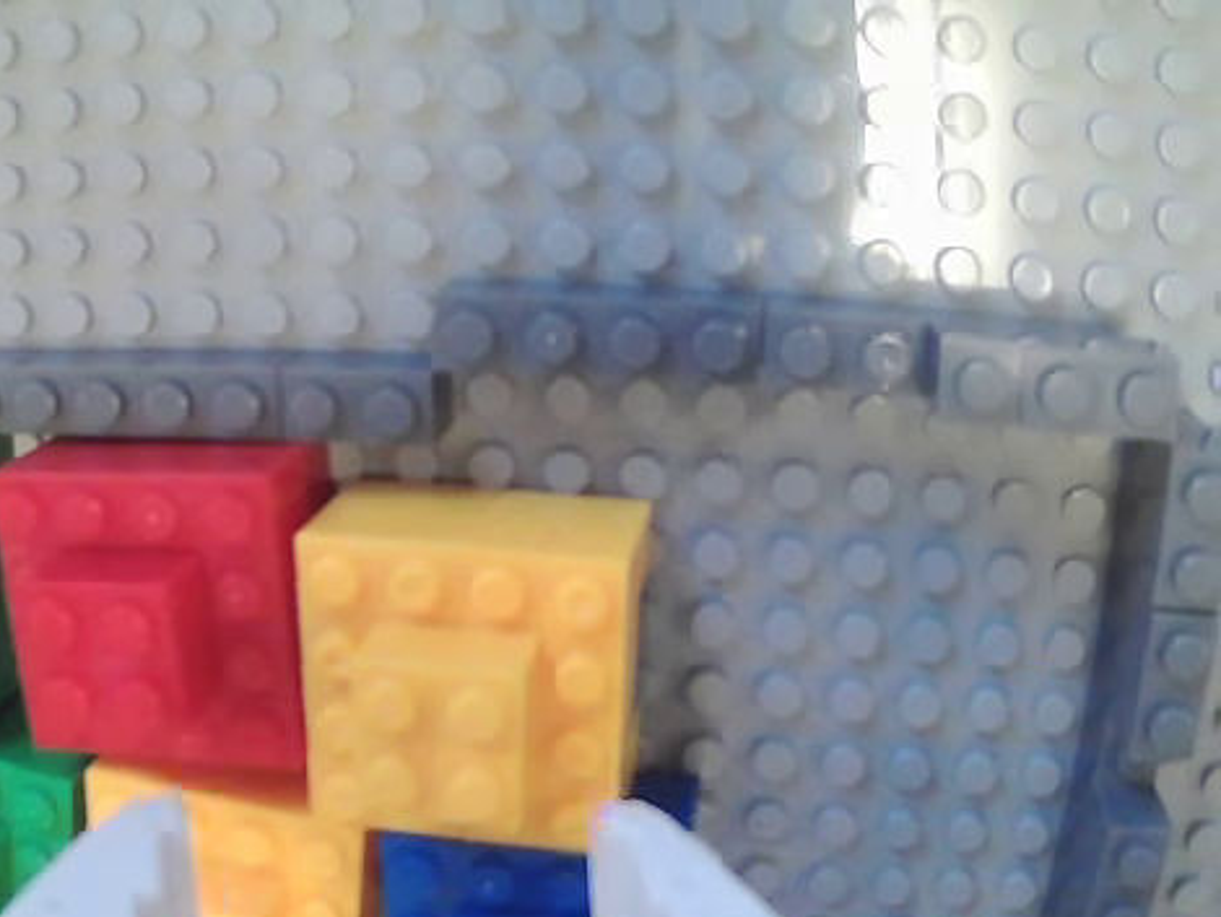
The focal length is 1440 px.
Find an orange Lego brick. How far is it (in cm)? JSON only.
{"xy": [468, 616], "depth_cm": 13.8}
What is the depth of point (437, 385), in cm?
14.9
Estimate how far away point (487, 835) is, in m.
0.140
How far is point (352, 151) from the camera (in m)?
0.149
